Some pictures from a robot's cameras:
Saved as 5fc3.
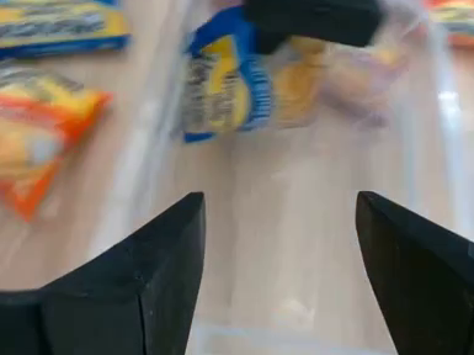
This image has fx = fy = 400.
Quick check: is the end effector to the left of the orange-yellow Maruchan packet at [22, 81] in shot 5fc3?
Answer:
no
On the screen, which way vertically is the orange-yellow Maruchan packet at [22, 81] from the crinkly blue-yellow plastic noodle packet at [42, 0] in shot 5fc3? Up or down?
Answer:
down
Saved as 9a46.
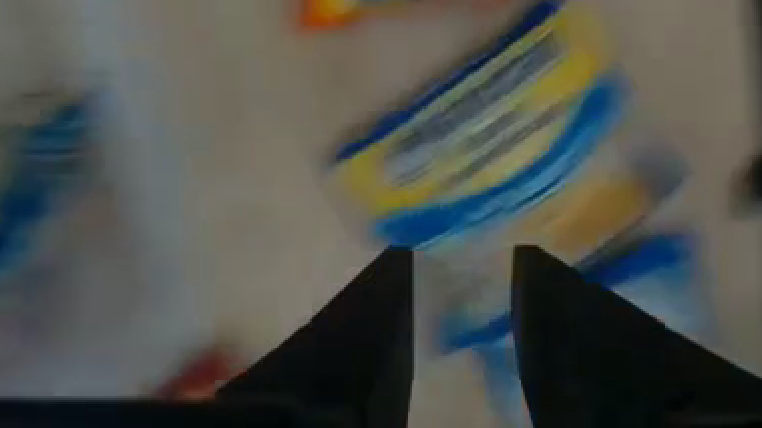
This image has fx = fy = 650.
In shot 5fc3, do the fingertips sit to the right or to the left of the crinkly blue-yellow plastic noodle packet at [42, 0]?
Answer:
right
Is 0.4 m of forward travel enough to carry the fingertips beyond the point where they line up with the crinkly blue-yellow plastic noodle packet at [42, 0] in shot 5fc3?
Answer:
yes
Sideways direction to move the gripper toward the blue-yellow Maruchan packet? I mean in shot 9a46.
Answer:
right
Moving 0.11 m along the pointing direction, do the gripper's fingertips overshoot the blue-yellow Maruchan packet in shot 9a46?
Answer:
no
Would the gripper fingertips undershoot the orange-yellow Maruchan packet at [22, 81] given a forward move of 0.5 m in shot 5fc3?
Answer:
no
